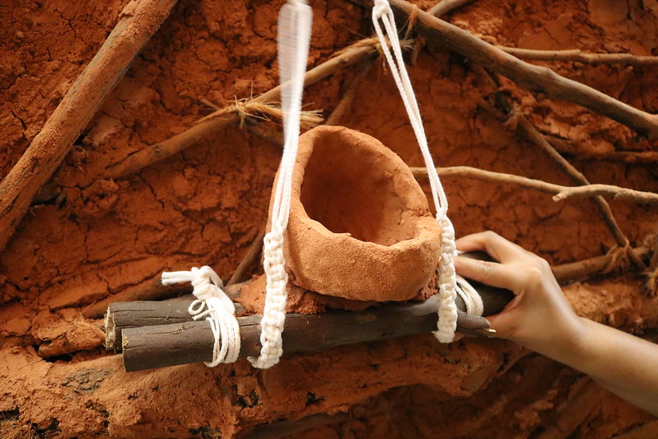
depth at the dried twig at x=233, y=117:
66.7 cm.
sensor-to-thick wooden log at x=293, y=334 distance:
54.8 cm.
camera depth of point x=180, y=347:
51.7 cm.
